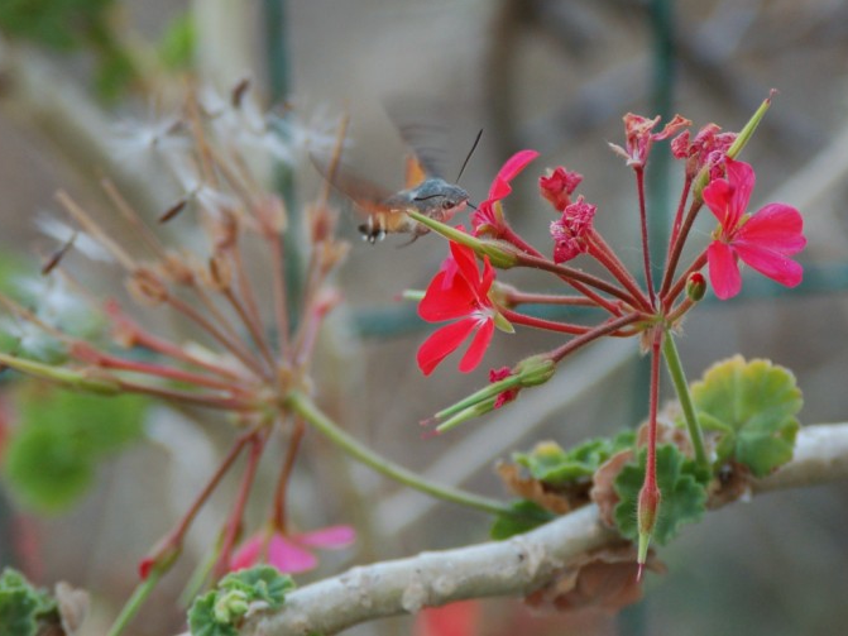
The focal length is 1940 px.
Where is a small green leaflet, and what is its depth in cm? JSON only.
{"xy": [750, 412], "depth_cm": 49.0}
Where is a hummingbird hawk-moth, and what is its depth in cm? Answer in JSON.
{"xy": [413, 191], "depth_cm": 48.1}
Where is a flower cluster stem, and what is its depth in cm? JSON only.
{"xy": [384, 464], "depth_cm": 51.3}
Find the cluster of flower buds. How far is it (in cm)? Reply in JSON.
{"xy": [210, 306], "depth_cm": 54.8}
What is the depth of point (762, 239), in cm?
43.5
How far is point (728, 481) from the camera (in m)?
0.496
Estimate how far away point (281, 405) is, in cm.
52.5
